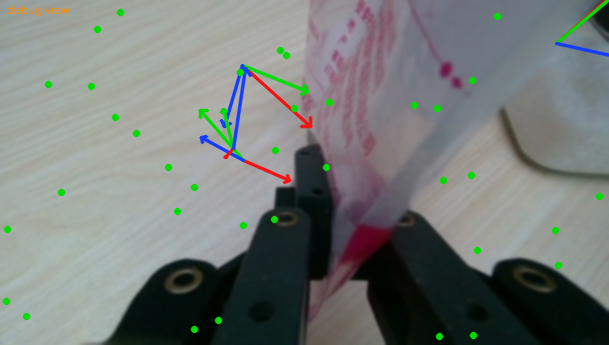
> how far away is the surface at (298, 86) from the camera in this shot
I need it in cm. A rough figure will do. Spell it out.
Twenty centimetres
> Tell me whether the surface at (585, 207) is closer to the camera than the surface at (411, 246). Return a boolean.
False
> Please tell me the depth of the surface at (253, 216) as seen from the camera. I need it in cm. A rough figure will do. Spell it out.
Fifteen centimetres
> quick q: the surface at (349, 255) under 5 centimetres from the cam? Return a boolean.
False
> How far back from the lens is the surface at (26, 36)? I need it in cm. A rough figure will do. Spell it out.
Twenty-two centimetres
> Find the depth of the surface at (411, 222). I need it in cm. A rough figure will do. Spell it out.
Eight centimetres
